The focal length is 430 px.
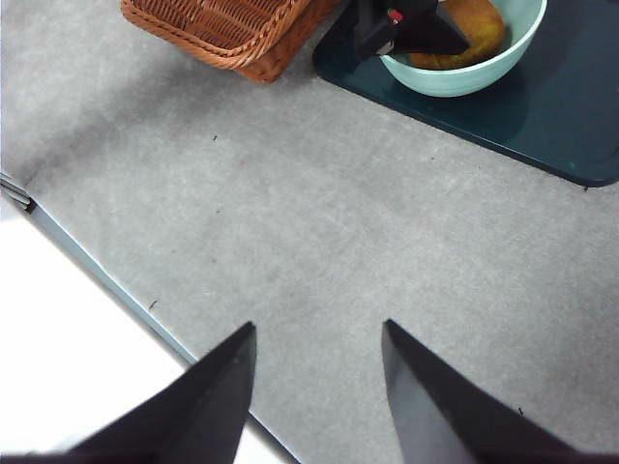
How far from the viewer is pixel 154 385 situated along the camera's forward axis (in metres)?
0.326

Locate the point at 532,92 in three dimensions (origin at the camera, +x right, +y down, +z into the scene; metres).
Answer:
(0.160, -0.103, 0.326)

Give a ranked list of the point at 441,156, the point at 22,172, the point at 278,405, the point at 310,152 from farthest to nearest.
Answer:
the point at 22,172, the point at 310,152, the point at 441,156, the point at 278,405

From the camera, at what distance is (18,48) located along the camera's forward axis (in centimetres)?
55.7

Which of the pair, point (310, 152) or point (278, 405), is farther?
point (310, 152)

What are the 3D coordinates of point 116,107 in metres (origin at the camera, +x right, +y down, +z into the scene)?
(-0.210, -0.129, 0.458)

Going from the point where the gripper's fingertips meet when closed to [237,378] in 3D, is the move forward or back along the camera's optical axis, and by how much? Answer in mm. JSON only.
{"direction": "back", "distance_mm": 23}

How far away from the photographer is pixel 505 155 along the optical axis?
0.317 m

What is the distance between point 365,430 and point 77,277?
11.01 inches

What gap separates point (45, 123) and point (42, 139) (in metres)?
0.022

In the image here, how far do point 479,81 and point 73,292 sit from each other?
367mm

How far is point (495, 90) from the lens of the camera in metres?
0.335

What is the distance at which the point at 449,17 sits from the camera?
288 millimetres

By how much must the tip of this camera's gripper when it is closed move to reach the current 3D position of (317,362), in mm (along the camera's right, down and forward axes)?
(-1, 60, 176)

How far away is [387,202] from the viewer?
1.078ft

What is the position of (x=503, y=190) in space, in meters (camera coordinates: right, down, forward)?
(0.131, -0.028, 0.307)

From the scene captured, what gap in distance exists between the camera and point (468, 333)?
0.279m

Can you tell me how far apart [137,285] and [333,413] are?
0.194 metres

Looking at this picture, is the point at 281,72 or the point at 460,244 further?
the point at 281,72

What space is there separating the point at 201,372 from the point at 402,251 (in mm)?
236

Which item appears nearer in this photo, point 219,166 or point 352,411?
point 352,411

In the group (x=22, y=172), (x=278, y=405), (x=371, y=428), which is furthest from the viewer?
(x=22, y=172)

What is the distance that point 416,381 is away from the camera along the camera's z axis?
89 millimetres

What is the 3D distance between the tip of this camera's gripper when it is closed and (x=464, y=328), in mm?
186

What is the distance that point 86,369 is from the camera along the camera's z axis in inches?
13.70

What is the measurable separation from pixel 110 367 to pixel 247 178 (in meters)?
0.185

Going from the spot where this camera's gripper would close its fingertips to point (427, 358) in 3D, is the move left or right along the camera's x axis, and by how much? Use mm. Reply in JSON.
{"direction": "right", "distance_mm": 23}
